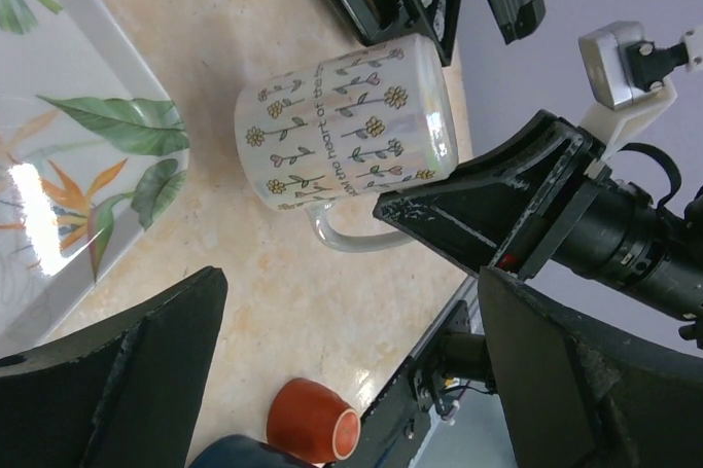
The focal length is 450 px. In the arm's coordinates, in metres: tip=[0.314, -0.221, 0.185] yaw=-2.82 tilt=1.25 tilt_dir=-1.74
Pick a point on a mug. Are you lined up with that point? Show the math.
Mug: at (344, 128)
Where the gripper would land if lowered vertically: (100, 276)
Gap right in the picture ~ 0.067 m
Gap up in the picture ~ 0.082 m
Picture right, in the arm's axes = (cos(yaw), sin(yaw)) = (cos(-2.82), sin(-2.82)) = (-0.949, -0.316)
Picture up, in the arm's axes = (-sin(yaw), cos(yaw)) = (0.316, -0.949)
Move = gap right * picture right + gap up * picture up = 0.067 * (-0.949, -0.316) + 0.082 * (0.316, -0.949) = (-0.038, -0.099) m
New position = tip + move = (0.314, -0.221) + (-0.038, -0.099) = (0.276, -0.320) m
Distance to move = sqrt((-0.038)**2 + (-0.099)**2) = 0.106 m
Lined up (within 0.02 m)? 0.106 >= 0.02, so no
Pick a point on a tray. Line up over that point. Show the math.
Tray: at (46, 141)
Where the gripper would land if lowered vertically: (100, 276)
Gap right in the picture ~ -0.036 m
Gap up in the picture ~ 0.067 m
Picture right, in the arm's axes = (cos(yaw), sin(yaw)) = (cos(-2.82), sin(-2.82)) = (-0.949, -0.316)
Picture up, in the arm's axes = (-sin(yaw), cos(yaw)) = (0.316, -0.949)
Move = gap right * picture right + gap up * picture up = -0.036 * (-0.949, -0.316) + 0.067 * (0.316, -0.949) = (0.055, -0.052) m
New position = tip + move = (0.314, -0.221) + (0.055, -0.052) = (0.369, -0.273) m
Distance to move = sqrt(0.055**2 + (-0.052)**2) = 0.076 m
Lined up already (within 0.02 m)? 0.076 >= 0.02, so no
